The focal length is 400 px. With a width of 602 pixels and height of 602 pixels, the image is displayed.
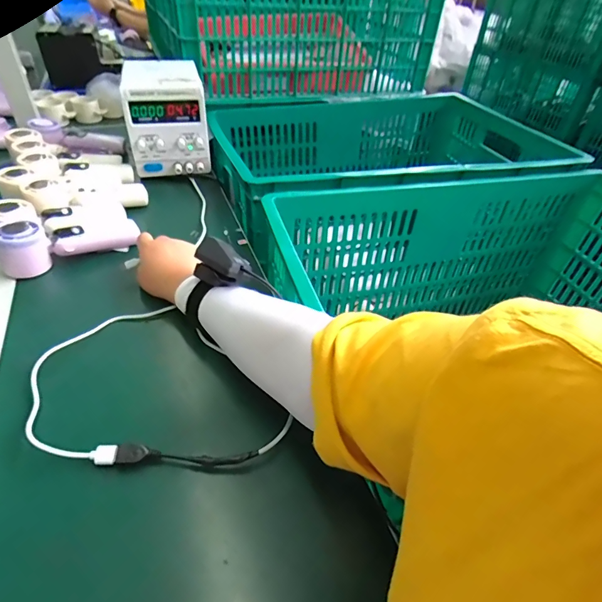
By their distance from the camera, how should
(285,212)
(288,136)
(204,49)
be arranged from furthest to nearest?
(288,136) → (204,49) → (285,212)

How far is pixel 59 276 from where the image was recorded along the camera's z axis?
0.52m

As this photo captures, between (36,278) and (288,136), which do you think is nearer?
(36,278)

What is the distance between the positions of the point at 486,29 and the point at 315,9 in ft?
5.44

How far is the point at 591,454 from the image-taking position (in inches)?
5.69

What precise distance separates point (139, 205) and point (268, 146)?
0.49 m

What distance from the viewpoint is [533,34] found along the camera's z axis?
1.82m

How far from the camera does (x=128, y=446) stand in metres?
0.34

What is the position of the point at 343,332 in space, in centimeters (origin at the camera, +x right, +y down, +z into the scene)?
(2.9, 2.1, 27.5)

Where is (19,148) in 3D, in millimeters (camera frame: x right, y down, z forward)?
(-461, -249, 660)

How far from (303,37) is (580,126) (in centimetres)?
129.6

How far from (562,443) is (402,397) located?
0.255 ft

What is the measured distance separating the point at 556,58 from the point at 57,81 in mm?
1928

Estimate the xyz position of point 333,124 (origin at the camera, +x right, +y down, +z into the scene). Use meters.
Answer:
(0.084, -0.448, 1.024)

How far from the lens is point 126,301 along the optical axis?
1.622 feet

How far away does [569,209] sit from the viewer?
2.540ft

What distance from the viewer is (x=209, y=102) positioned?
957 mm

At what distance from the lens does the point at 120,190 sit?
63.0cm

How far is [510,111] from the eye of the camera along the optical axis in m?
1.91

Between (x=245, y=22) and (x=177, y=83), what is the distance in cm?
35.9

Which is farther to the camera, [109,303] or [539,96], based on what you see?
[539,96]

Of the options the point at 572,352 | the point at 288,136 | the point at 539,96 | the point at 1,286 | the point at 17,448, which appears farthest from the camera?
the point at 539,96

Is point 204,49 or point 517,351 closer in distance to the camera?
point 517,351
